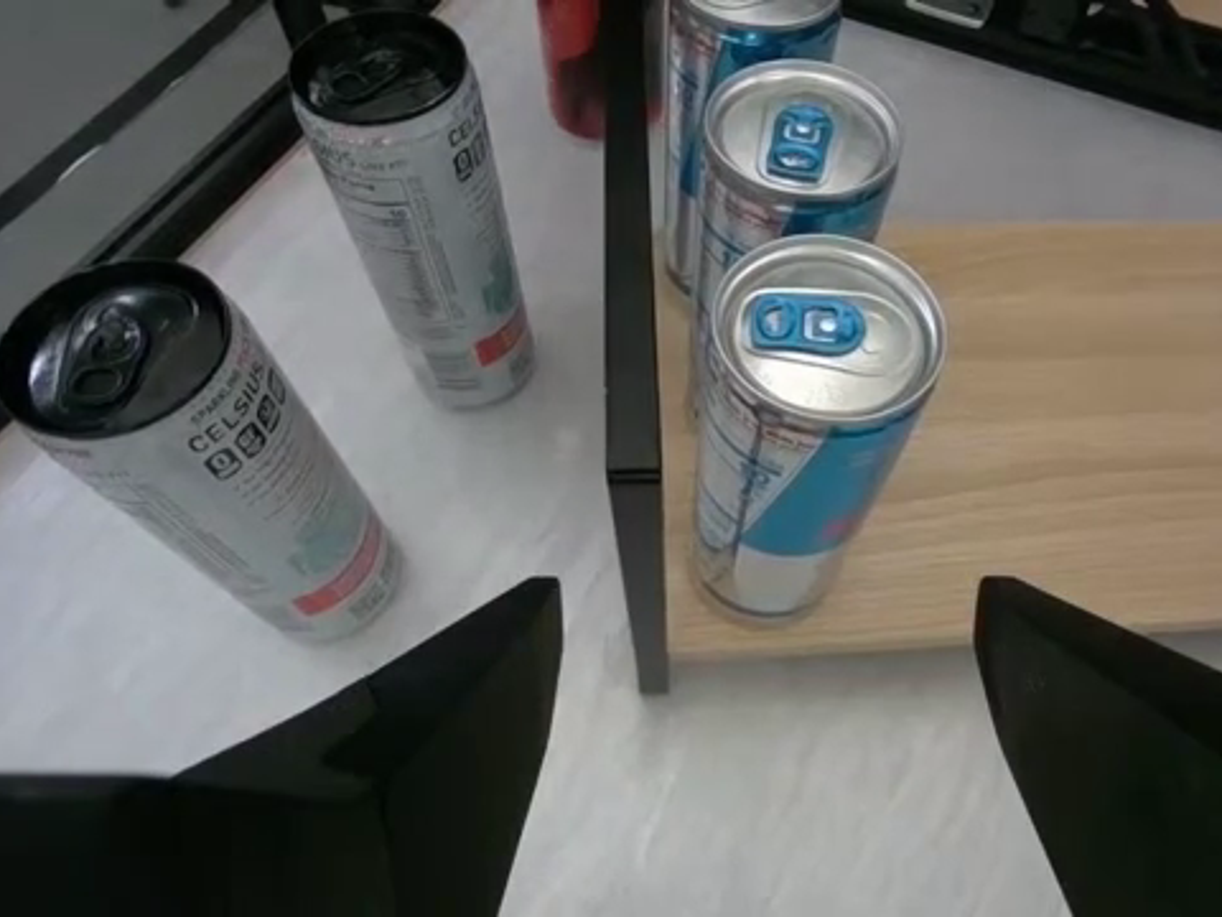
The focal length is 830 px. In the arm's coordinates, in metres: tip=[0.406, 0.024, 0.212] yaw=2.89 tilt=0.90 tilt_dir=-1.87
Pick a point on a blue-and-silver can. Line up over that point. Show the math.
Blue-and-silver can: at (828, 327)
Spot straight below the gripper: (684, 837)
Offset right in the image ~ 0.023 m
Offset up in the image ~ 0.080 m
Image right, in the arm's axes = (cos(yaw), sin(yaw)) = (cos(2.89), sin(2.89)) = (-0.969, 0.249)
Image up, in the arm's axes = (-sin(yaw), cos(yaw)) = (-0.249, -0.969)
Move = offset right * image right + offset up * image up = 0.023 * (-0.969, 0.249) + 0.080 * (-0.249, -0.969) = (-0.042, -0.072) m
Target = tip + move = (0.406, 0.024) + (-0.042, -0.072) = (0.364, -0.048) m
Distance to move = sqrt((-0.042)**2 + (-0.072)**2) = 0.083 m
Lined up already (within 0.02 m)? 0.083 >= 0.02, so no
